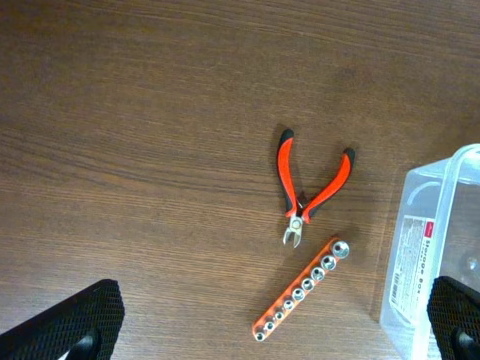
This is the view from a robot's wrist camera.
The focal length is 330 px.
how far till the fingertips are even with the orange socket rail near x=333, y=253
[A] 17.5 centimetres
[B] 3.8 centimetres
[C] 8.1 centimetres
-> A
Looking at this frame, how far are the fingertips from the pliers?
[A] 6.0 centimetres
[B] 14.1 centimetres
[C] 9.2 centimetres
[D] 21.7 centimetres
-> D
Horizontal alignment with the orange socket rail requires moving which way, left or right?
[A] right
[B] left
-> A
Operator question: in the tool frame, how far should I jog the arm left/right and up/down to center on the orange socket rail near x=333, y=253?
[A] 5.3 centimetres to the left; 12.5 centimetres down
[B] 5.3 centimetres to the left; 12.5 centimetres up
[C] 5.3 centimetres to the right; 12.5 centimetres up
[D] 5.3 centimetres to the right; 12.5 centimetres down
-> D
